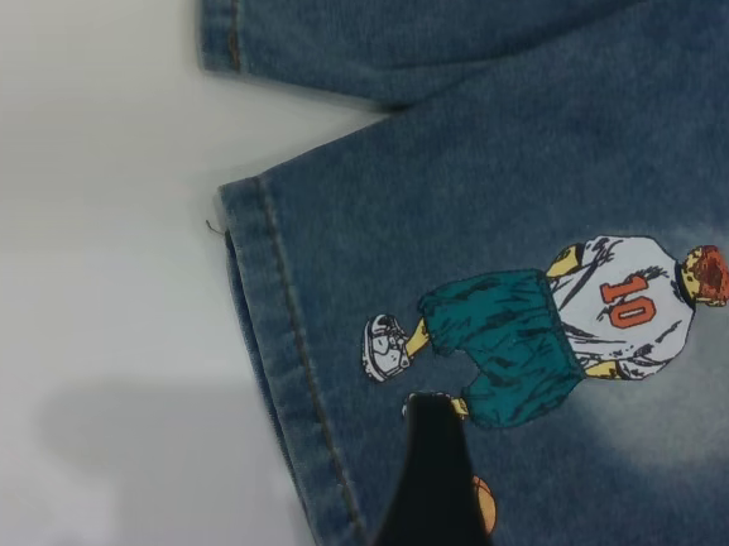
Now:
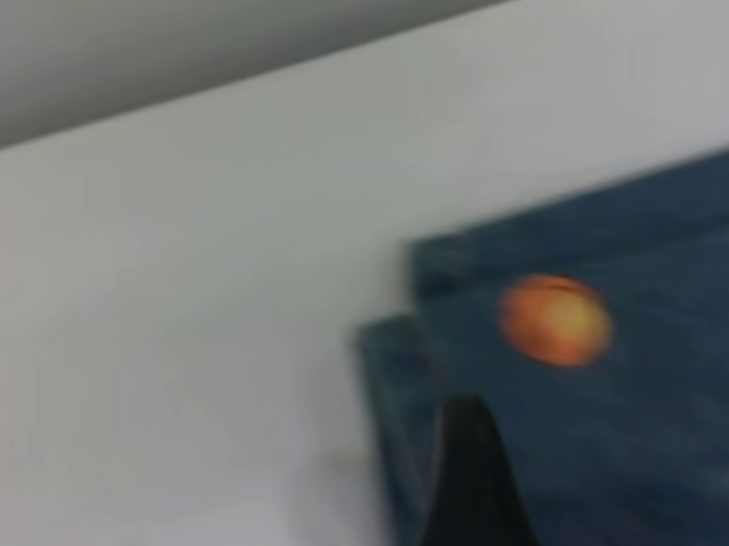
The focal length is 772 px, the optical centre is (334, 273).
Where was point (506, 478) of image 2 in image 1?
on the gripper
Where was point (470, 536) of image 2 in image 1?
on the gripper
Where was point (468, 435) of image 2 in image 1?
on the gripper
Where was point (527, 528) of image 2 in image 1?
on the gripper
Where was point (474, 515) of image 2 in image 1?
on the gripper
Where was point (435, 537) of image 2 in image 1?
on the gripper
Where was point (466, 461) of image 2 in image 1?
on the gripper
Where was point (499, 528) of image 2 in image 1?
on the gripper
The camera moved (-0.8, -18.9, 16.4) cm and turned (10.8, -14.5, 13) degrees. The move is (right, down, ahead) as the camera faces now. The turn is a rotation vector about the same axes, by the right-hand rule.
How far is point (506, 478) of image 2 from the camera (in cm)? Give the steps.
Match in image 1: it moves with the camera, so can't triangulate
Depth by eye ~ 10.0 cm
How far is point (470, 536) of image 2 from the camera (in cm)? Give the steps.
Match in image 1: it moves with the camera, so can't triangulate
Depth by eye ~ 8.7 cm
